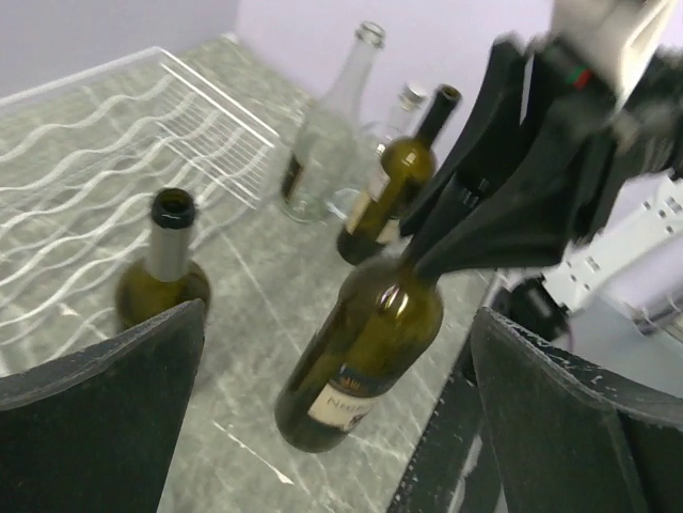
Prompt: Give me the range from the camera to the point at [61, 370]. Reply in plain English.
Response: 8.9 centimeters.

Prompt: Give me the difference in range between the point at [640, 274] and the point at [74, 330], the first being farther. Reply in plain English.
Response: Depth difference is 32.3 centimeters.

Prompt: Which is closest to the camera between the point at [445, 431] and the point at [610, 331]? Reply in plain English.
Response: The closer one is the point at [445, 431].

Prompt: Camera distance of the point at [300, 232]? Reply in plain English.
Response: That's 70.3 centimeters.

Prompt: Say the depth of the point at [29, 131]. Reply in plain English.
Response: Looks like 64.0 centimeters.

